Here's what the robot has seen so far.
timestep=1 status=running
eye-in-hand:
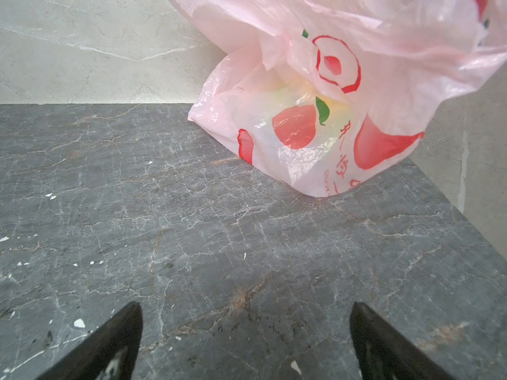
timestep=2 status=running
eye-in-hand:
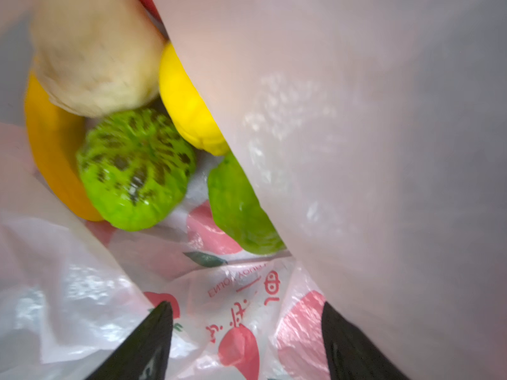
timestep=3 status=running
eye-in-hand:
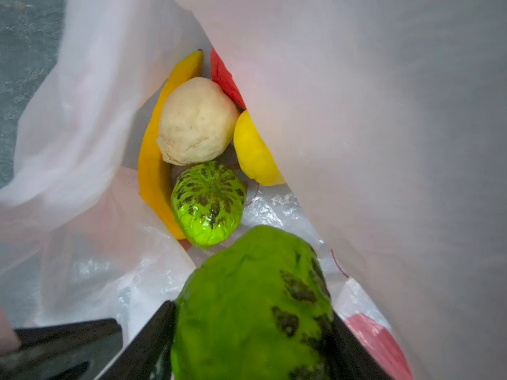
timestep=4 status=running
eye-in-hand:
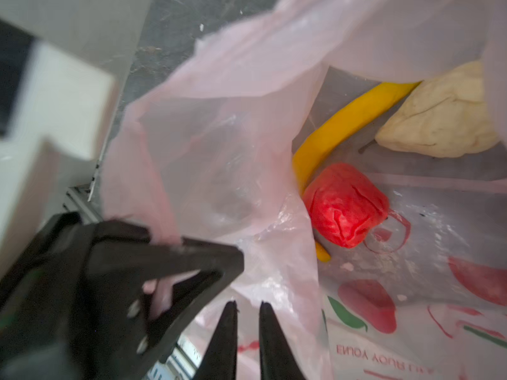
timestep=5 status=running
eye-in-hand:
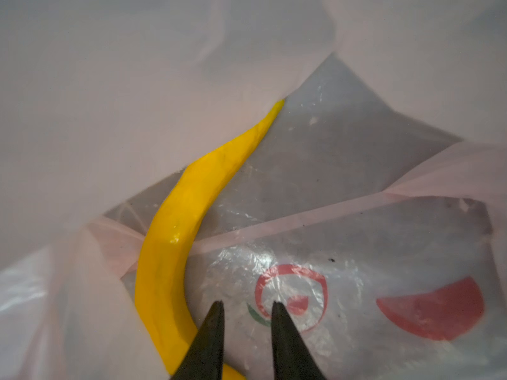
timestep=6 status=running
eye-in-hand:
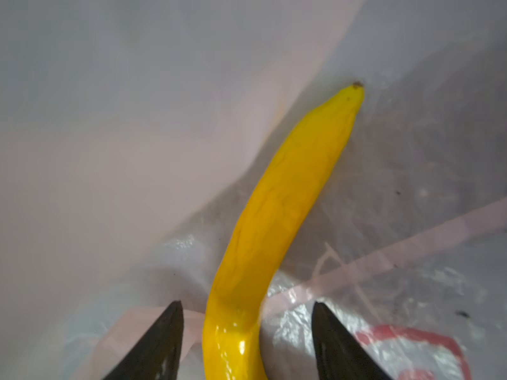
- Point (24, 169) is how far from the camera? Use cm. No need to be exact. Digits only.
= 21
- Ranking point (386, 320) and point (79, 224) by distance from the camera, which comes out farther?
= point (79, 224)
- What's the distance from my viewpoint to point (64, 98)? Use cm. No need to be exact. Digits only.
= 18
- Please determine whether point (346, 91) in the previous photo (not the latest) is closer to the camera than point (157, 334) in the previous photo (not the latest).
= no
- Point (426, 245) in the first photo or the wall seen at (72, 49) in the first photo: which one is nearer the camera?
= point (426, 245) in the first photo
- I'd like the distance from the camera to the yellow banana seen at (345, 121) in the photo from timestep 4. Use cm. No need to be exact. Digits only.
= 22
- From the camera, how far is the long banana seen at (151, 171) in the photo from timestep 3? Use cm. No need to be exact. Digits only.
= 21
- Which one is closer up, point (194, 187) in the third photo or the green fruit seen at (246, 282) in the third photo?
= green fruit seen at (246, 282) in the third photo
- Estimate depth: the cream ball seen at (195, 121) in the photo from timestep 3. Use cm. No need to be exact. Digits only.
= 18
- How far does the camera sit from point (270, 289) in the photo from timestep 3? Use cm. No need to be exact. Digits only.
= 7
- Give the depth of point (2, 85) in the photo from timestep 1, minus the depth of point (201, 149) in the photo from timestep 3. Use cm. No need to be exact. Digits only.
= 18
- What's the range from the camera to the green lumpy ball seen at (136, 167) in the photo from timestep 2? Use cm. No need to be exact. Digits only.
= 12
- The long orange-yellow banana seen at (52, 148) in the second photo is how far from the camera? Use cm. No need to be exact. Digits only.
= 15
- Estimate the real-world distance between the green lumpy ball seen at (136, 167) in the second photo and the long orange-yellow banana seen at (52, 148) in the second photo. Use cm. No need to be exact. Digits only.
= 9
